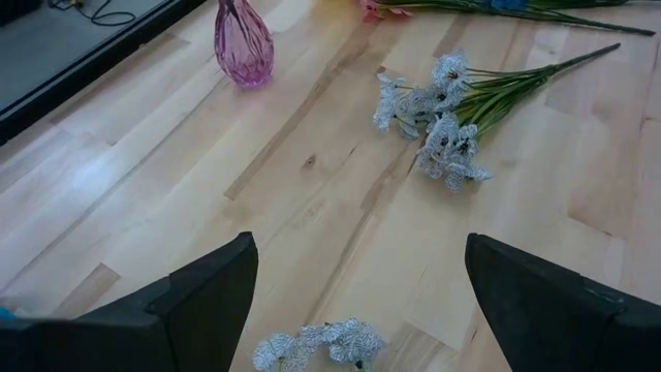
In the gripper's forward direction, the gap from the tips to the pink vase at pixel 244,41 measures 25.3 cm.
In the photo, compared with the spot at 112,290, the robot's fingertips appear higher.
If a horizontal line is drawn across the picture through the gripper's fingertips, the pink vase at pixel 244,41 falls above it.
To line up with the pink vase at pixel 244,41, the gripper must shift left.
